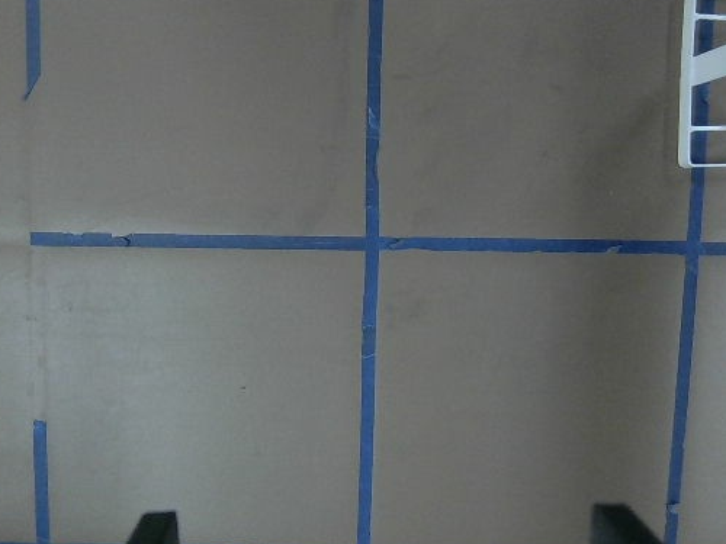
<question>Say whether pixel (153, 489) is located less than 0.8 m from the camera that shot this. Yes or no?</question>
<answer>Yes</answer>
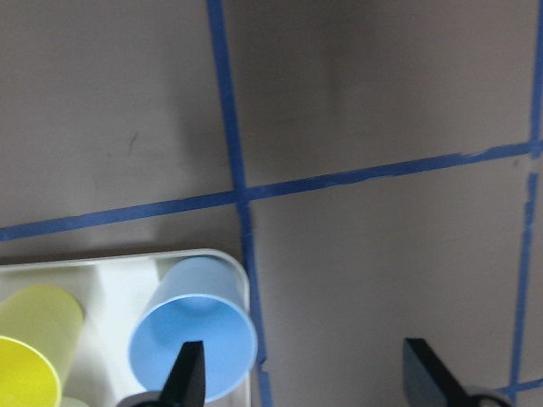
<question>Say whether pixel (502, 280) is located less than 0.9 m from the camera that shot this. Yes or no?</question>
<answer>Yes</answer>
